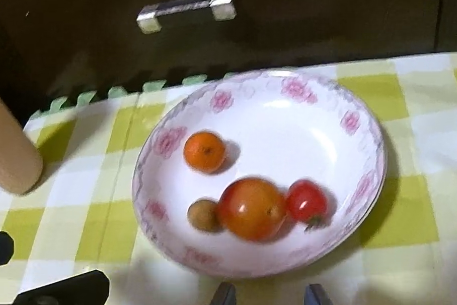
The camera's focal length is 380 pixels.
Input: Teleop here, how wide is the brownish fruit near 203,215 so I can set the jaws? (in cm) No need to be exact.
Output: 2 cm
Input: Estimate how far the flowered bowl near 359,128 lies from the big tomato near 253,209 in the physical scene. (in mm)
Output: 106 mm
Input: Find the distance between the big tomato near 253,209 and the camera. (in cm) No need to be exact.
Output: 23 cm
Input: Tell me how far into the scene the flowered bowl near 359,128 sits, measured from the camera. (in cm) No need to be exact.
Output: 27 cm
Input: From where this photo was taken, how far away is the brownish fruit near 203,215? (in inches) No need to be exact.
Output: 10 in
